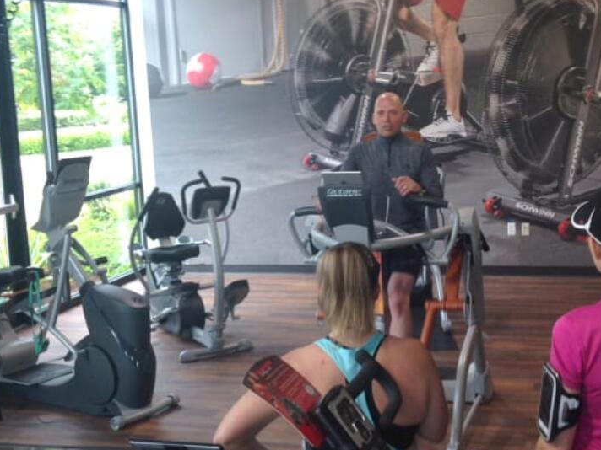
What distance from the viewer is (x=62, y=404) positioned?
16.4ft

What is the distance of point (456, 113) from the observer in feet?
24.2

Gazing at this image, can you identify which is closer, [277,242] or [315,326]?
[315,326]

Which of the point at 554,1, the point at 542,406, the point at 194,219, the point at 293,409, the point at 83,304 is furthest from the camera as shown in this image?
the point at 554,1

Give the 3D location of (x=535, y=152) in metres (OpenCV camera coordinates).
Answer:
(1.88, -0.58, 7.08)

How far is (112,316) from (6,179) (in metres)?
2.48

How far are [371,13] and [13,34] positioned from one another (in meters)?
2.81

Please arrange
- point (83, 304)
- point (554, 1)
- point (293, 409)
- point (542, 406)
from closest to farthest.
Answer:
point (293, 409) < point (542, 406) < point (83, 304) < point (554, 1)

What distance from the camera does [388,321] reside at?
4.98 meters

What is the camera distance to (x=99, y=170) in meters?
7.75

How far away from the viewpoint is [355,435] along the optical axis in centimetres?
137

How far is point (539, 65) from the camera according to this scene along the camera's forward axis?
697 centimetres

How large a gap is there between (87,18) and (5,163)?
1.57 m

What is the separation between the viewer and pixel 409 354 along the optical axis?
2004mm

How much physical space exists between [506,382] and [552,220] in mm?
2426

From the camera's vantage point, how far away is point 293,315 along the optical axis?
260 inches

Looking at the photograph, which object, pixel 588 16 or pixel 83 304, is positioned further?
pixel 588 16

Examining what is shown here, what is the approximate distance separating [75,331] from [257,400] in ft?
15.8

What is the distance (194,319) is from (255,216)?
2.08 m

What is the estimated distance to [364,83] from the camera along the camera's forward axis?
7.62m

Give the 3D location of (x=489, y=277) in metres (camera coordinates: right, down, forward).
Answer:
(1.53, 0.43, 7.25)

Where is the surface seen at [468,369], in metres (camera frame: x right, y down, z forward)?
(0.82, 0.71, 4.40)

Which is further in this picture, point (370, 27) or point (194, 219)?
point (370, 27)
